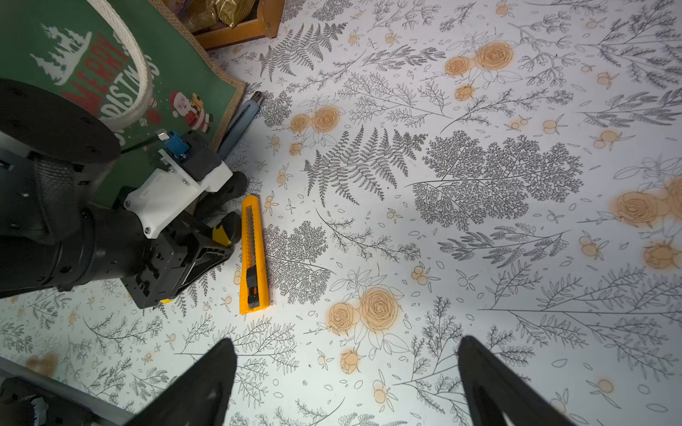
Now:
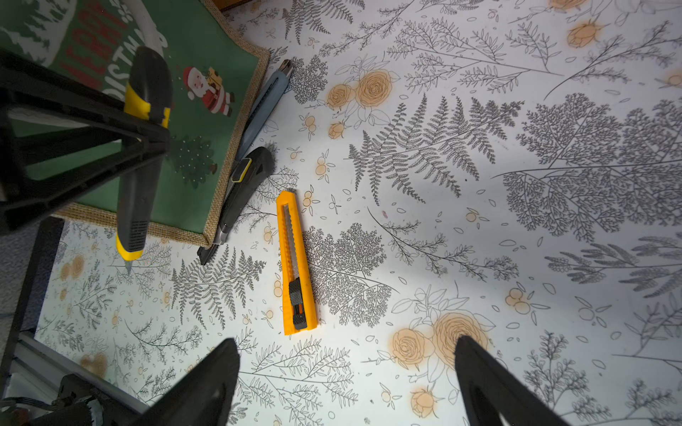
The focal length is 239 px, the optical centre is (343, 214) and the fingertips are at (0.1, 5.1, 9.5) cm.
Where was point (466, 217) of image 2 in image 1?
[387, 215]
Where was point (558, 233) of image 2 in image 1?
[446, 225]
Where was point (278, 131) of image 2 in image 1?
[248, 147]
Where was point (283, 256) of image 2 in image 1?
[244, 248]
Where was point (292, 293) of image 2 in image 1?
[248, 277]
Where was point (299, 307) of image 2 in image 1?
[254, 289]
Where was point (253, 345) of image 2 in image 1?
[211, 328]
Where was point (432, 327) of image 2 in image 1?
[359, 300]
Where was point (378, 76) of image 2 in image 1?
[330, 110]
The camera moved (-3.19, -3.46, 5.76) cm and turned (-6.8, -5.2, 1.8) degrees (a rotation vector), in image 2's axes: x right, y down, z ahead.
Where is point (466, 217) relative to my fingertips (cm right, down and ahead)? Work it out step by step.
Same point in image 1: (387, 215)
Lens distortion: small
With the camera's turn undone = (387, 215) rotated by (6.8, 5.2, -1.8) degrees = (410, 184)
Parallax in x = 410 - 466 = -56 px
Pixels from centre = 410 - 343 = 67 px
Depth = (focal length · move right - pixels from centre · move ahead) / parallax = (239 · (-3.19) - 67 · 5.76) / (-56) = (-762.41 - 385.92) / (-56) = -1148.33 / (-56) = 20.5 cm
Right of the camera = (x - centre x) · depth / focal length = (466 - 343) · 20.5 / 239 = 10.6 cm
Down from the camera = (y - centre y) · depth / focal length = (217 - 214) · 20.5 / 239 = 0.3 cm
Offset = (right, down, depth) - fingertips = (10.6, 0.3, 20.5) - (0.1, 5.1, 9.5) = (10.5, -4.8, 11.0) cm
Would the fingertips close on that exact spot? no
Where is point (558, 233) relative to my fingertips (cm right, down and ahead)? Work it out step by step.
Same point in image 1: (446, 225)
Lens distortion: small
With the camera's turn undone = (446, 225) rotated by (6.8, 5.2, -1.8) degrees = (473, 193)
Parallax in x = 473 - 558 = -85 px
Pixels from centre = 473 - 343 = 130 px
Depth = (focal length · move right - pixels from centre · move ahead) / parallax = (239 · (-3.19) - 130 · 5.76) / (-85) = (-762.41 - 748.8) / (-85) = -1511.21 / (-85) = 17.8 cm
Right of the camera = (x - centre x) · depth / focal length = (558 - 343) · 17.8 / 239 = 16.0 cm
Down from the camera = (y - centre y) · depth / focal length = (233 - 214) · 17.8 / 239 = 1.4 cm
Offset = (right, down, depth) - fingertips = (16.0, 1.4, 17.8) - (0.1, 5.1, 9.5) = (15.9, -3.7, 8.3) cm
Would the fingertips close on that exact spot? no
